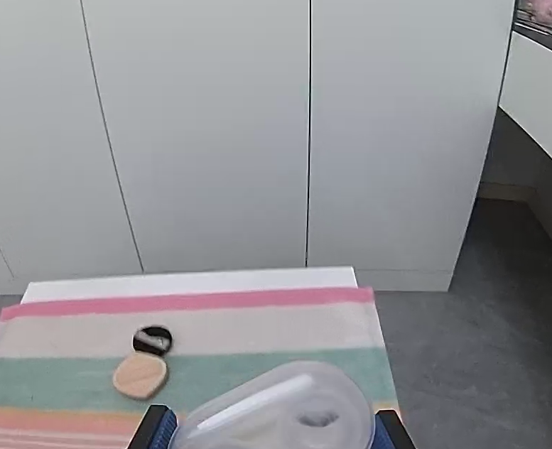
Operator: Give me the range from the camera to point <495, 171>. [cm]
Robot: It's roughly 163.8 cm from the lens.
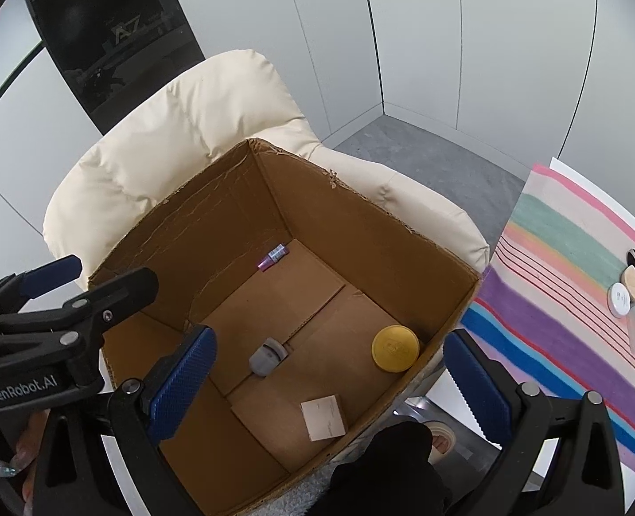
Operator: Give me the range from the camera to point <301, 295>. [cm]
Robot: It's roughly 41.7 cm from the lens.
